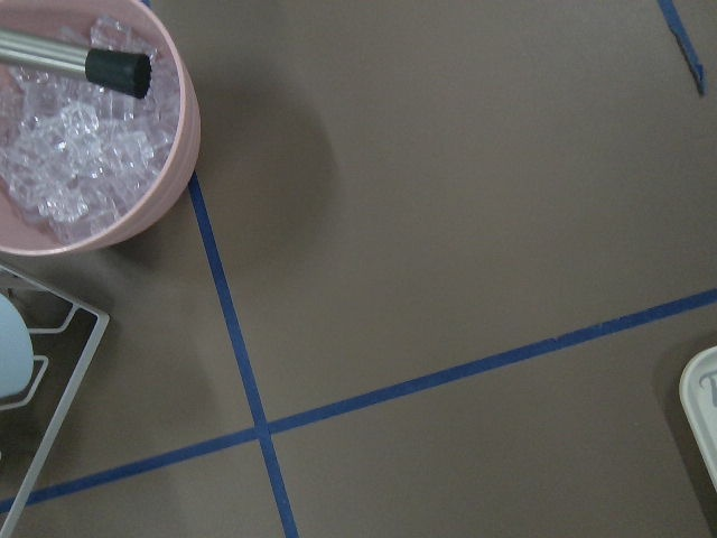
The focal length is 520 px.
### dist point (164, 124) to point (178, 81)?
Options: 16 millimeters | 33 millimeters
33 millimeters

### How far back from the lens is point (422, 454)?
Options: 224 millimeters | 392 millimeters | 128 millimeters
392 millimeters

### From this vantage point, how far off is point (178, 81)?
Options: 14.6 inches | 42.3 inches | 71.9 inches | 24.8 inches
14.6 inches

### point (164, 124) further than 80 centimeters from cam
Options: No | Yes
No

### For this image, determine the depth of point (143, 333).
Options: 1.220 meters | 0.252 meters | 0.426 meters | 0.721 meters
0.426 meters

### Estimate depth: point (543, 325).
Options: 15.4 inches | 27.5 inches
15.4 inches

